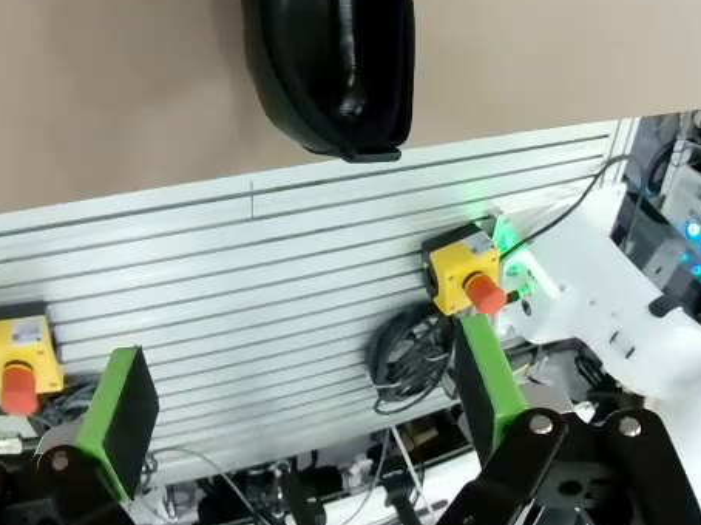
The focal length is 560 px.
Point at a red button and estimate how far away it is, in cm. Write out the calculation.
Location: (487, 297)
Edges: (469, 279), (499, 309)
Size in the image = √((499 − 469)² + (309 − 279)²) = 42 px
Physical size ≈ 4.7 cm
Depth = focal length × physical size / size in the image = 560 × 4.7 / 42 = 62.7 cm
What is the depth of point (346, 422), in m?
0.803
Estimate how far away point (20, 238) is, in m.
0.467
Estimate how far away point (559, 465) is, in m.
0.088
